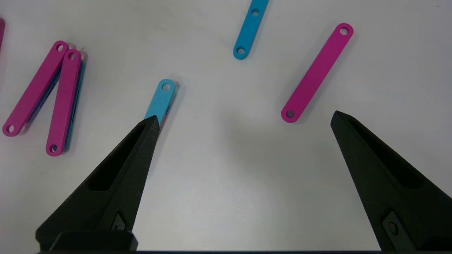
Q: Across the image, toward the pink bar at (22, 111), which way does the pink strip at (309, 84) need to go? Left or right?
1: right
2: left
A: 2
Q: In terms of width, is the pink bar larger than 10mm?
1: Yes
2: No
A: 1
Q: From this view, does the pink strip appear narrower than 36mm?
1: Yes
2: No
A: 1
